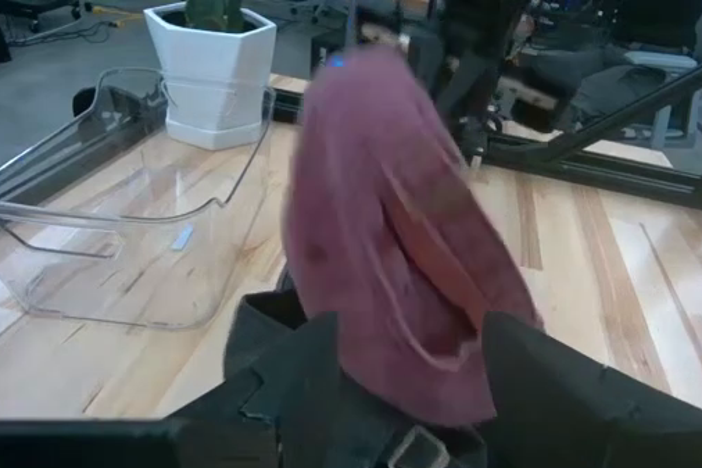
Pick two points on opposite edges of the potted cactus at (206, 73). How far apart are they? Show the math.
True span ~ 12.2 cm
Edge pixels: (166, 81), (271, 61)
Span in pixels = sqrt((271 - 166)**2 + (81 - 61)**2) = 107 px
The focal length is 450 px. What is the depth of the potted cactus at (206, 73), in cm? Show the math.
Depth = focal length * true span / span in pixels = 450 * 12.2 / 107 = 51.3 cm
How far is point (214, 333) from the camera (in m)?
0.334
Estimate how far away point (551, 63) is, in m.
0.329
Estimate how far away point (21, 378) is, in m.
0.286
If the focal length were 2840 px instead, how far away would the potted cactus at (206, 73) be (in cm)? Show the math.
Depth = focal length * true span / span in pixels = 2840 * 12.2 / 107 = 323.8 cm
